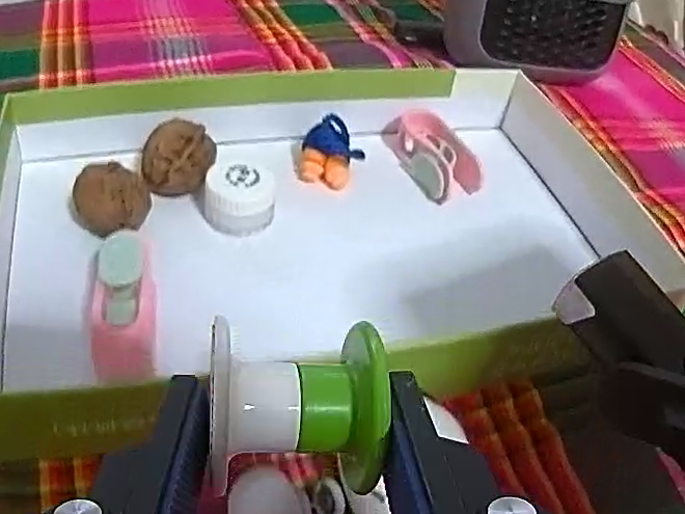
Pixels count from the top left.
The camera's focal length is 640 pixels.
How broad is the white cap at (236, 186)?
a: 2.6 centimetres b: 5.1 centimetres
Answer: a: 2.6 centimetres
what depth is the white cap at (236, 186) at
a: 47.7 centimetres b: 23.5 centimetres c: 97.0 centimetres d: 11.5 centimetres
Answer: b: 23.5 centimetres
